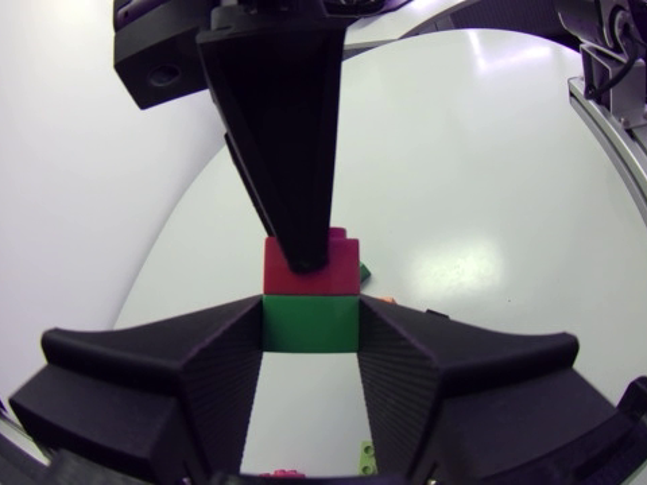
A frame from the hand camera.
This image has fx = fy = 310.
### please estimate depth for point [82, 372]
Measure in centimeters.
3.6 cm

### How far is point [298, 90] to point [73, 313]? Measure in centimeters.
68.2 cm

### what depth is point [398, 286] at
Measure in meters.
0.281 m

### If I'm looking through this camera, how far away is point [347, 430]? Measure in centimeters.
21.8 cm

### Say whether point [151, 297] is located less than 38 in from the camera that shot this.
yep

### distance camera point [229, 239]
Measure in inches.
19.3 in

